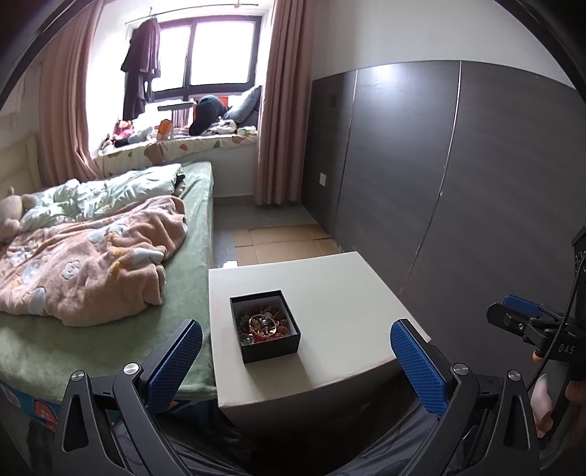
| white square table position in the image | (329, 293) |
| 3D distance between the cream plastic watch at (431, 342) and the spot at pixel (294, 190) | not in view |
